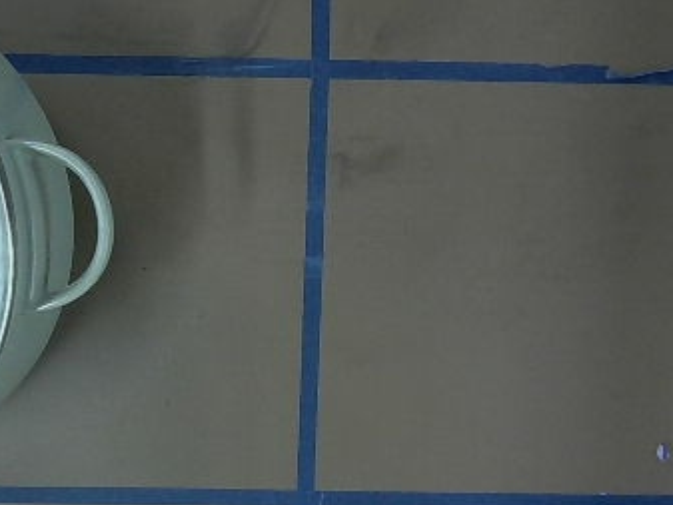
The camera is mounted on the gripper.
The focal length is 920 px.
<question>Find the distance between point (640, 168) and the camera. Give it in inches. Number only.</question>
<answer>20.2</answer>
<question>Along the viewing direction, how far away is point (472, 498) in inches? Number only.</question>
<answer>20.8</answer>
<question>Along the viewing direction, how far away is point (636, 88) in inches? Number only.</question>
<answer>20.0</answer>
